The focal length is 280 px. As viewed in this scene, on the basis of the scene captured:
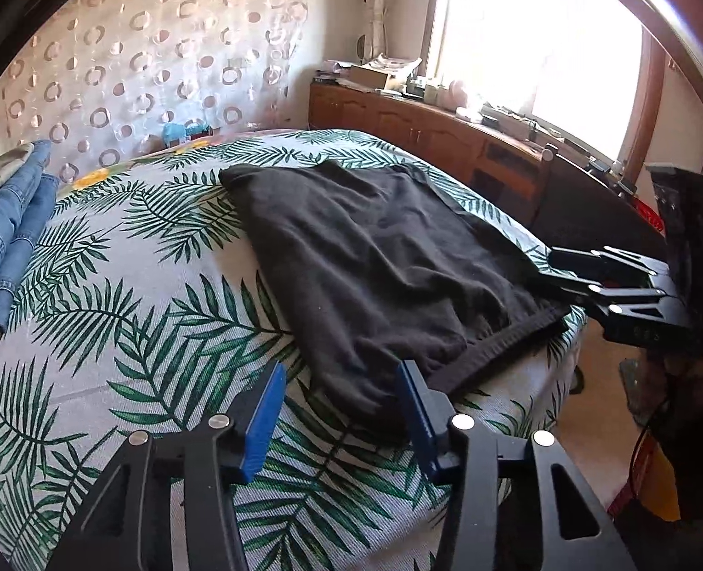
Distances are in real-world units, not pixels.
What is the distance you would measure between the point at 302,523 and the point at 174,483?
60mm

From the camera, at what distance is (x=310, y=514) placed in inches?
3.51

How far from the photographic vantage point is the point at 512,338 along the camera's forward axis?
0.16m

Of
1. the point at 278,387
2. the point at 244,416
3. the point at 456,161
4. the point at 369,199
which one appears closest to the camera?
the point at 244,416

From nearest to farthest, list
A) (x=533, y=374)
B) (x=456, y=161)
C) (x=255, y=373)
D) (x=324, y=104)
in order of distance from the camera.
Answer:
(x=255, y=373)
(x=533, y=374)
(x=456, y=161)
(x=324, y=104)

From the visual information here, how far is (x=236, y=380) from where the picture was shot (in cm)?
13.0

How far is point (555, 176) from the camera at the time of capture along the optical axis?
54.2cm

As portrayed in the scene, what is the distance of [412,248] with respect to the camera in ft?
0.67

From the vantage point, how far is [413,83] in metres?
1.54

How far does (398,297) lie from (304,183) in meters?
0.15

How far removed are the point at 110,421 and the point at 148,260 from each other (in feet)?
0.42

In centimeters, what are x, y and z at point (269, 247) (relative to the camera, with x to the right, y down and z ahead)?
(-5.7, -2.6, 18.9)

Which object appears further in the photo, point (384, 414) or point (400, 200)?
point (400, 200)

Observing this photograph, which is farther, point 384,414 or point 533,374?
point 533,374

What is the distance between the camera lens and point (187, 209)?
23.2 centimetres

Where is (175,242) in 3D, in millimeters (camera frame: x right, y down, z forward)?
(-141, -36, 197)

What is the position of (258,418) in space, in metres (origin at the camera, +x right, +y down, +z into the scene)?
(-0.030, 0.043, 0.082)

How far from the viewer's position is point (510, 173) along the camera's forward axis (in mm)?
1075

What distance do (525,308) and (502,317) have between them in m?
0.03

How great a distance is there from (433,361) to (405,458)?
0.05 metres

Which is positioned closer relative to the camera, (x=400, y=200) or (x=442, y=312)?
(x=442, y=312)

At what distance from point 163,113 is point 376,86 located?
1452 millimetres

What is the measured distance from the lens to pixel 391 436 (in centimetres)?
12.1
